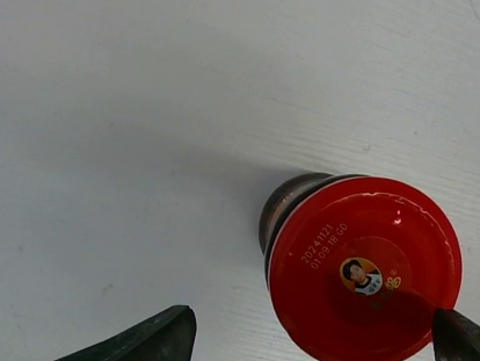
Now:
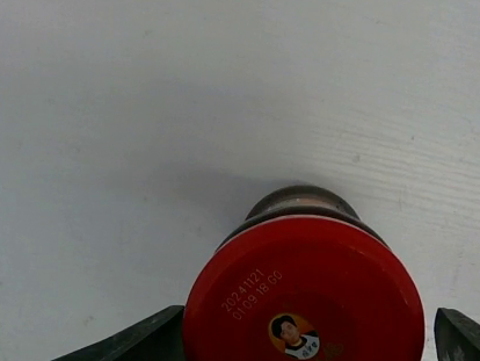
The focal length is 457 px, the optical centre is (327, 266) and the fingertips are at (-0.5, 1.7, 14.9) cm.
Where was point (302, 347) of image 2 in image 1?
[368, 285]
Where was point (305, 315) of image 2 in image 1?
[370, 258]
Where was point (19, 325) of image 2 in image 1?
[35, 292]
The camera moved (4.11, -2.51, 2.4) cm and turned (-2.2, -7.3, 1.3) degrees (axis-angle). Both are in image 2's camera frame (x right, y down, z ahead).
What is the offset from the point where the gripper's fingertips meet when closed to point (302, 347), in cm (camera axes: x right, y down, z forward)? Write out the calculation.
Same point in image 1: (368, 285)
Lens distortion: small
Corrected for the turn = (368, 285) rotated by (2.2, 7.3, -1.3) degrees = (428, 266)
Parallax in x = 428 − 302 = 126 px
Pixels from centre = 428 − 327 = 101 px
Depth = (focal length × move right − pixels from centre × move ahead) / parallax = (457 × 4.11 − 101 × 2.4) / 126 = (1878.27 − 242.4) / 126 = 1635.87 / 126 = 13.0 cm
Right of the camera = (x − centre x) × depth / focal length = (302 − 327) × 13.0 / 457 = -0.7 cm
Down from the camera = (y − centre y) × depth / focal length = (347 − 266) × 13.0 / 457 = 2.3 cm
From the fingertips = (right, down, depth) − fingertips = (-0.7, 2.3, 13.0) − (-0.5, 1.7, 14.9) = (-0.2, 0.6, -1.9) cm
Between the fingers? maybe
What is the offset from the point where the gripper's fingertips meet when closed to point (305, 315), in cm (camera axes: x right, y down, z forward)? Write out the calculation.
Same point in image 1: (370, 258)
Lens distortion: small
Corrected for the turn = (370, 258) rotated by (2.2, 7.3, -1.3) degrees = (429, 238)
Parallax in x = 429 − 305 = 124 px
Pixels from centre = 429 − 327 = 102 px
Depth = (focal length × move right − pixels from centre × move ahead) / parallax = (457 × 4.11 − 102 × 2.4) / 124 = (1878.27 − 244.8) / 124 = 1633.47 / 124 = 13.2 cm
Right of the camera = (x − centre x) × depth / focal length = (305 − 327) × 13.2 / 457 = -0.6 cm
Down from the camera = (y − centre y) × depth / focal length = (315 − 266) × 13.2 / 457 = 1.4 cm
From the fingertips = (right, down, depth) − fingertips = (-0.6, 1.4, 13.2) − (-0.5, 1.7, 14.9) = (-0.1, -0.3, -1.7) cm
Between the fingers? maybe
